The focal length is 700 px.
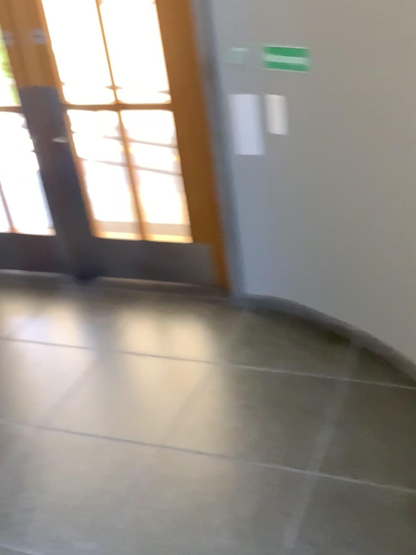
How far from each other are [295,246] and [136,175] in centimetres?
115

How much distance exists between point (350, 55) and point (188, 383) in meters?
1.82

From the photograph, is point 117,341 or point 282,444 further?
point 117,341

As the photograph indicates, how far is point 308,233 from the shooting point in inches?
150

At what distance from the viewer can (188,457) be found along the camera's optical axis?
126 inches

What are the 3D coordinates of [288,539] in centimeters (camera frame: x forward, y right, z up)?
(271, 32, -102)

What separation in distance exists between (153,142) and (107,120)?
1.05 feet

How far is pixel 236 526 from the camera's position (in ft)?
9.20

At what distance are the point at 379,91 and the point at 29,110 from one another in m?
2.36

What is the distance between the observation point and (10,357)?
4.14m

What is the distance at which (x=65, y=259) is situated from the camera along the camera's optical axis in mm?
4933

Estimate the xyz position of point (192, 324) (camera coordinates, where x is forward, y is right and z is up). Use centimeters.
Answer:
(420, -10, -29)

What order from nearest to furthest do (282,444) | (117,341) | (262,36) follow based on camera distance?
(282,444) → (262,36) → (117,341)

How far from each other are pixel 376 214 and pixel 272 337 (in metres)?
1.02

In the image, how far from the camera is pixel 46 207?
477 centimetres

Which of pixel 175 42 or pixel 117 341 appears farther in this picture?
pixel 117 341

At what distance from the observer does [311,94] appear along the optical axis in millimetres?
3404

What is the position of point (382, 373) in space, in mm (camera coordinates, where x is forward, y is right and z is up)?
(3549, 902, -495)

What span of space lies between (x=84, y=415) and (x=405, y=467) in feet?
5.24

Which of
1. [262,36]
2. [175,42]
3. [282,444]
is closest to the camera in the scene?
[282,444]

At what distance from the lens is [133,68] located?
13.3 ft

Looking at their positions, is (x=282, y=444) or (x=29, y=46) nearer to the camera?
(x=282, y=444)

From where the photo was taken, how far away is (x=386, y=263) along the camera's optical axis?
3.39 m
